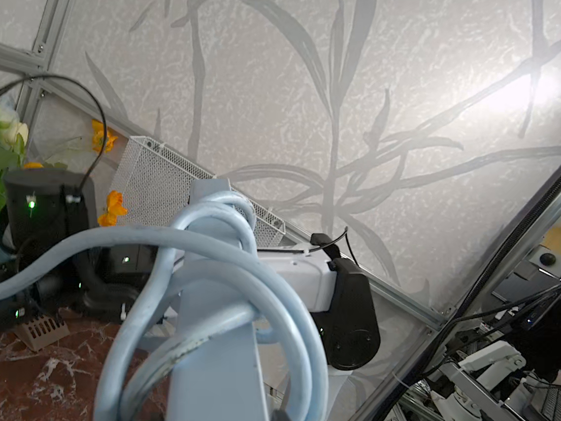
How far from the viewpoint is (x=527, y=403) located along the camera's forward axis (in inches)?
22.85

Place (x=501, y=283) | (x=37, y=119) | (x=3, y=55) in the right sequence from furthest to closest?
(x=501, y=283) → (x=37, y=119) → (x=3, y=55)

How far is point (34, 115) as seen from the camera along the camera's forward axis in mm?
673

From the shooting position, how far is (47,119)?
68.4cm

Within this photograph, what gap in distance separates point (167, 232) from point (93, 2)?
30.15 inches

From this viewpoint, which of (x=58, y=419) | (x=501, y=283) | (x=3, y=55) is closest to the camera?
(x=58, y=419)

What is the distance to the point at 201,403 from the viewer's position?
7.9 centimetres

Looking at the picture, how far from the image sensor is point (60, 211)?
250 mm

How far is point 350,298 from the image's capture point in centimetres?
35.7

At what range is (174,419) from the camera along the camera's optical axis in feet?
0.246

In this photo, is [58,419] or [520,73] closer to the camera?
[58,419]

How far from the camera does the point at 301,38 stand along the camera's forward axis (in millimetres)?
699

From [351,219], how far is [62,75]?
2.305 ft

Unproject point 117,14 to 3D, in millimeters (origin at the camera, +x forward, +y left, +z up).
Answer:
(671, 340, 381)

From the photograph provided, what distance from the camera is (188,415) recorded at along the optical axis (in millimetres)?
76

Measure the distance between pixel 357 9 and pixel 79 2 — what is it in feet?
1.840

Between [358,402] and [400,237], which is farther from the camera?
[358,402]

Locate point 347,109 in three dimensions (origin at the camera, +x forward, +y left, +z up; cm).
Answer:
(72.7, -12.7, 18.8)

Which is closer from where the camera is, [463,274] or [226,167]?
[226,167]

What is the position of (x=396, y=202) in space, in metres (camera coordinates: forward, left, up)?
(0.764, -0.236, 0.011)

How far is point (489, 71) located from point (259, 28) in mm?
439

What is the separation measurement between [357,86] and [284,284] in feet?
2.229
